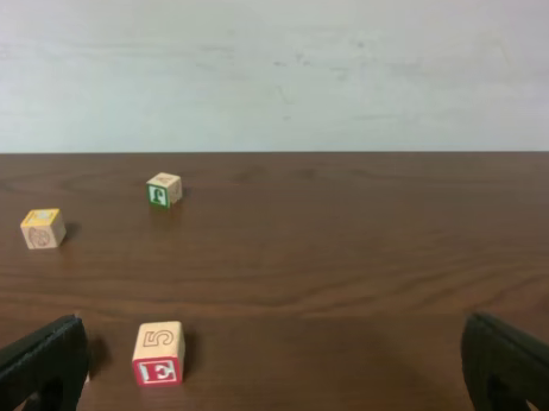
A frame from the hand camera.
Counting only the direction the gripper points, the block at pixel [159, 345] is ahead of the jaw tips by 12.5 cm.
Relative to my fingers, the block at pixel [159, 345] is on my left.
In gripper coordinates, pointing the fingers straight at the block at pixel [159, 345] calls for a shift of 7.5 cm to the left and 12.5 cm down.
